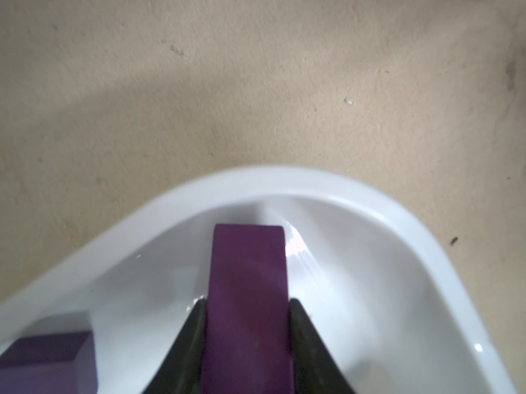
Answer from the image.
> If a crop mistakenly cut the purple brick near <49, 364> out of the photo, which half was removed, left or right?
left
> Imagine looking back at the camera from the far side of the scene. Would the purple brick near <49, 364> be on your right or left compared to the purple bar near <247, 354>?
right
